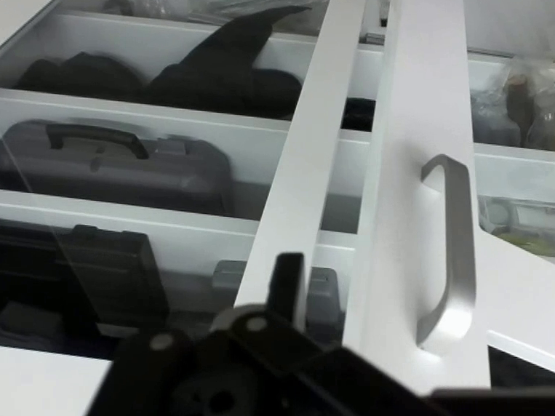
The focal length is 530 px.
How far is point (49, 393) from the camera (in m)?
0.44
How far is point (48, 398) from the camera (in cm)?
43.4
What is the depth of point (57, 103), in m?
0.79
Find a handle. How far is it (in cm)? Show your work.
Location: (122, 138)
Edge pixels: (47, 134), (143, 145)
Apparent size = √((143 - 47)² + (145 - 134)²) = 97 px
True size ≈ 14.0 cm
Depth = focal length · true size / apparent size = 530 · 14.0 / 97 = 76.5 cm
